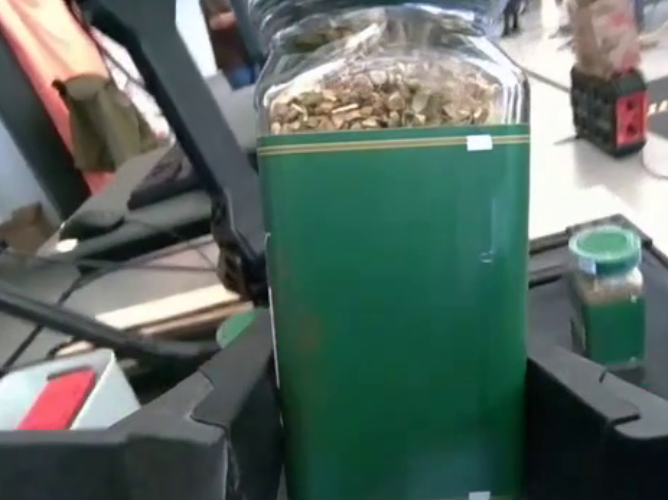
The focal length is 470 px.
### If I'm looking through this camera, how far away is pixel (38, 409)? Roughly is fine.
roughly 0.40 metres

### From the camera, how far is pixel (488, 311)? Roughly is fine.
roughly 0.07 metres

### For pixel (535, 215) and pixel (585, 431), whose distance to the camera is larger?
pixel (535, 215)

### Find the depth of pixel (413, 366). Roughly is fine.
roughly 0.08 metres

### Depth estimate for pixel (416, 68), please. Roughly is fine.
roughly 0.07 metres

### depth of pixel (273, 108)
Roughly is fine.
roughly 0.07 metres

